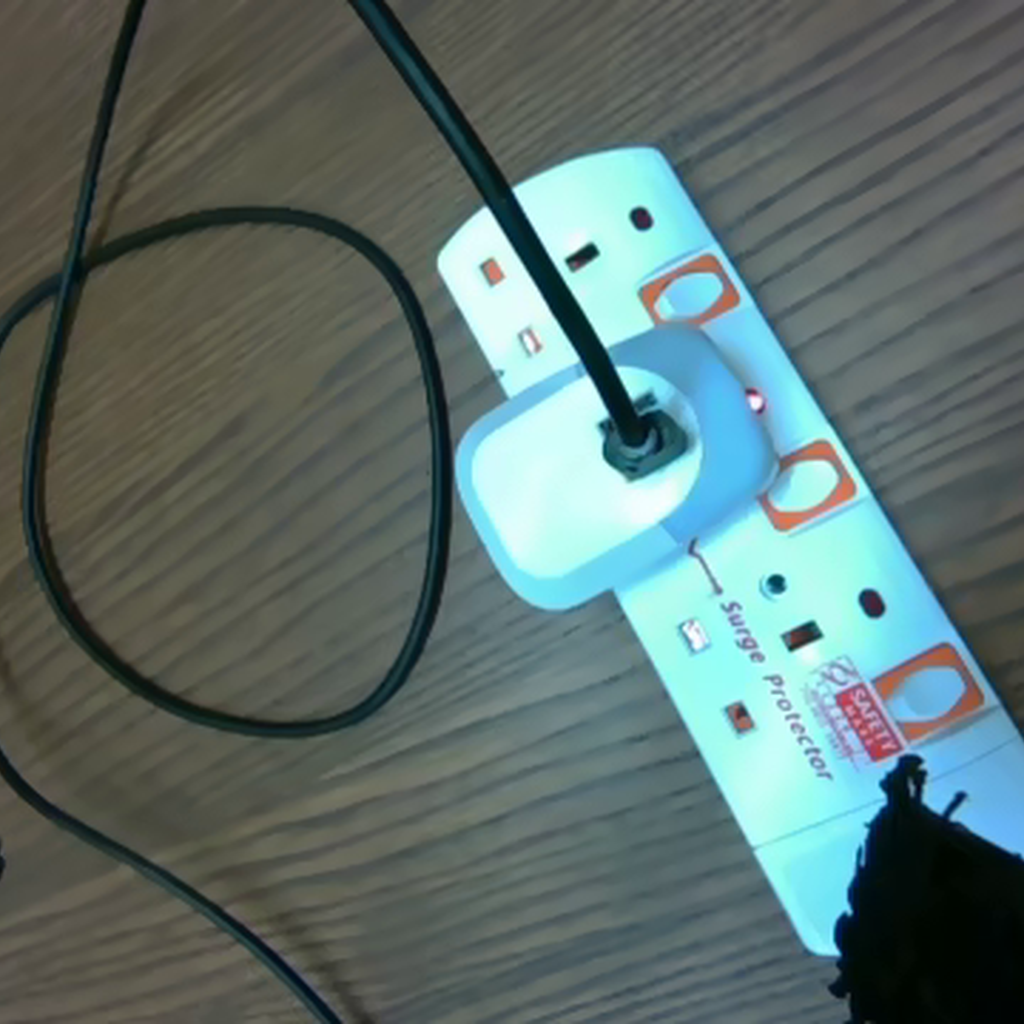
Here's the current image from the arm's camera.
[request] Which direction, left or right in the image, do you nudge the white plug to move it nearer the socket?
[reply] right
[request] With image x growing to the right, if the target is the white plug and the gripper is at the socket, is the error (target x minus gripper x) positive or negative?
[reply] negative
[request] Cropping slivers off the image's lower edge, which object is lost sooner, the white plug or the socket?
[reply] the socket
